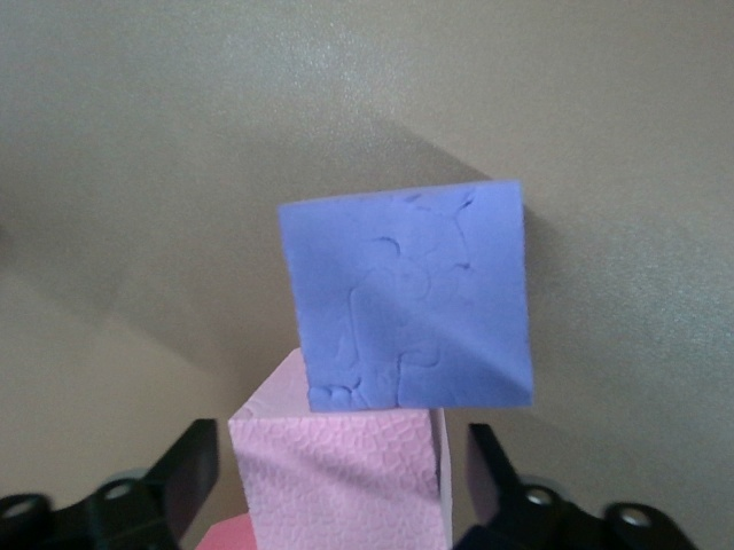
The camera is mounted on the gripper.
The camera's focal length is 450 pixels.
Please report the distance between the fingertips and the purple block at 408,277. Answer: ~8.3 centimetres.
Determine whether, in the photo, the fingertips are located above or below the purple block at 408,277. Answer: Below.
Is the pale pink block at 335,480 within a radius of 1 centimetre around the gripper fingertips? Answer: No.
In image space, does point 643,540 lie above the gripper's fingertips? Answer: No.
